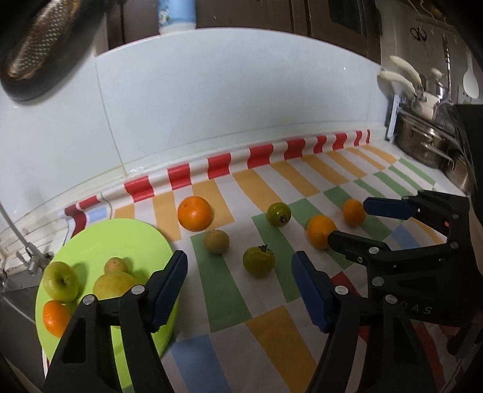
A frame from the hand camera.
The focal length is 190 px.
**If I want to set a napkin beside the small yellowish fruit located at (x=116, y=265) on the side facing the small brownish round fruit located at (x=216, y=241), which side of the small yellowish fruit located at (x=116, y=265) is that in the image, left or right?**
Right

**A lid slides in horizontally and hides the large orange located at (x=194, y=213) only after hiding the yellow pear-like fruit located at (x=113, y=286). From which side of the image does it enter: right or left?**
Left

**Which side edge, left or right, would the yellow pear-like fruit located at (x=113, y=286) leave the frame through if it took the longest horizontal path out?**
Right

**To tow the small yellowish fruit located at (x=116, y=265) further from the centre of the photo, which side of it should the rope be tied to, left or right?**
Left

